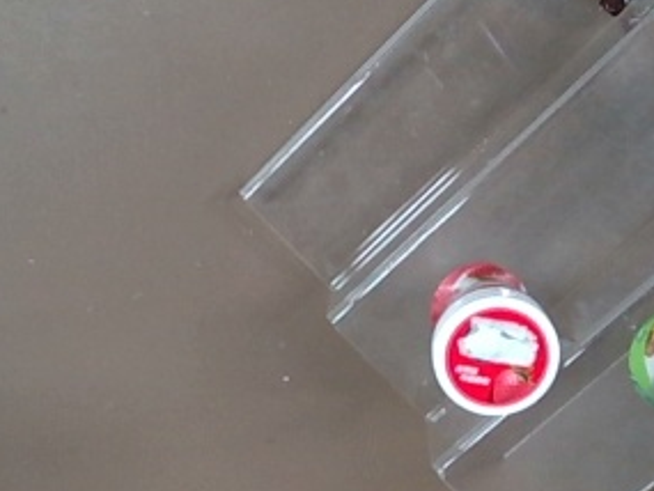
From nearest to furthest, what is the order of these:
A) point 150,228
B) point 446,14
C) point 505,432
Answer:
1. point 505,432
2. point 446,14
3. point 150,228

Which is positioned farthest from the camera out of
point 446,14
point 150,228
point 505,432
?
point 150,228

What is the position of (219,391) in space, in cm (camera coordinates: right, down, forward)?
(-6.9, 9.4, 56.8)

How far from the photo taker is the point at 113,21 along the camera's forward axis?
21.01 inches

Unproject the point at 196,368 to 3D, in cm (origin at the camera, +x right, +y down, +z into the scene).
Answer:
(-8.3, 7.9, 56.7)

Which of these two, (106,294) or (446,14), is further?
(106,294)

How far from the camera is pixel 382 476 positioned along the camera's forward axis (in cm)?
56.9

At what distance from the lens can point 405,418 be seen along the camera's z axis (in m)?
0.562

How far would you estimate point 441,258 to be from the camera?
18.18 inches

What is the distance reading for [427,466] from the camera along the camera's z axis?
1.855ft

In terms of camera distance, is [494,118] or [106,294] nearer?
[494,118]

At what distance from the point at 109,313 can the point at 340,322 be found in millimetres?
178

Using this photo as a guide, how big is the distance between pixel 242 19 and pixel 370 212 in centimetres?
13.3

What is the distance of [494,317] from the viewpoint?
14.65 inches

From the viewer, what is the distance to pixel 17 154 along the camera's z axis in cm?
55.2

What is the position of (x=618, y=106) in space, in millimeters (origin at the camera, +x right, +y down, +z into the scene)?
(160, -75, 487)

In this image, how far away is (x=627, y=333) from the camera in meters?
0.397

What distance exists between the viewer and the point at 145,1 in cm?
53.1

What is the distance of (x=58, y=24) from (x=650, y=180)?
35.0cm

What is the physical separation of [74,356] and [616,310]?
345mm

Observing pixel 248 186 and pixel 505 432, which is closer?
pixel 505 432

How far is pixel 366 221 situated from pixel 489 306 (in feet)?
0.594

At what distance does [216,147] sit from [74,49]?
99 mm
